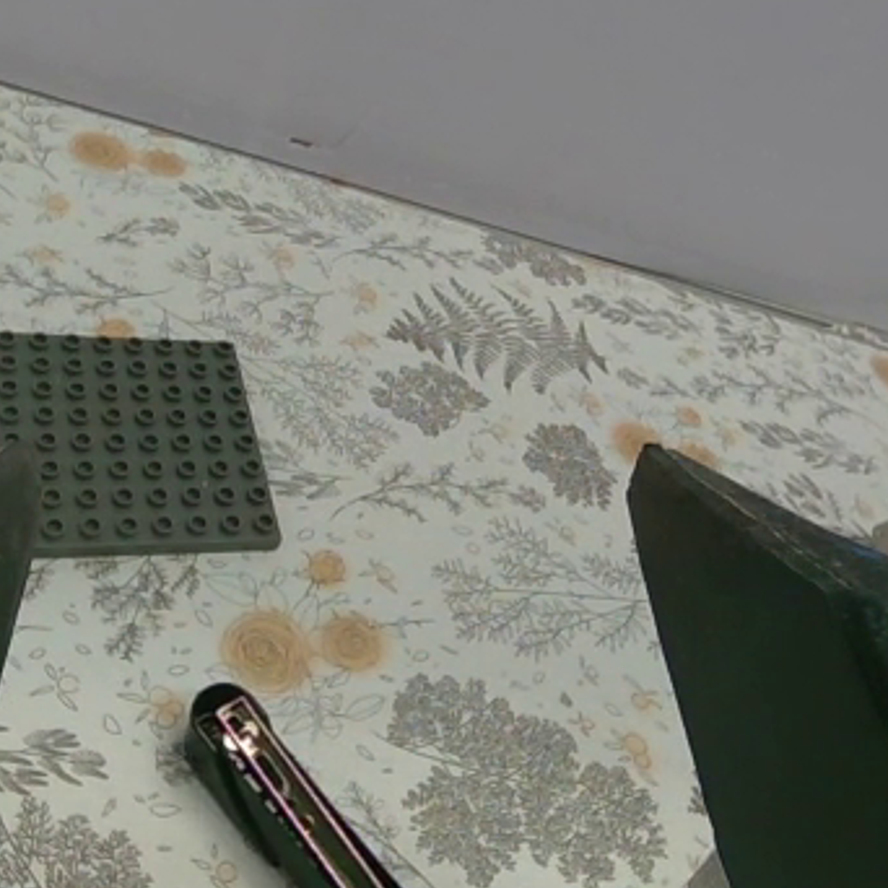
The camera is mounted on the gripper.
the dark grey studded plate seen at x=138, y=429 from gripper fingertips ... 14.0 inches
